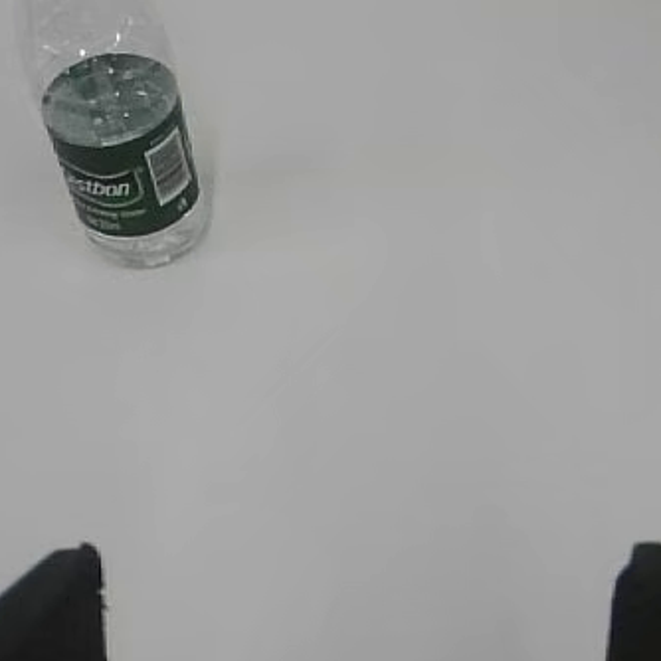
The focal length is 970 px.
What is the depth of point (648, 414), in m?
0.399
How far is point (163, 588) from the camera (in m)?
0.363
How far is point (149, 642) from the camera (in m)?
0.351
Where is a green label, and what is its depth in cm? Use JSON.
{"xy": [131, 187], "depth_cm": 41.7}
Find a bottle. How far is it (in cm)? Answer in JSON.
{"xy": [97, 54], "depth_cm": 37.8}
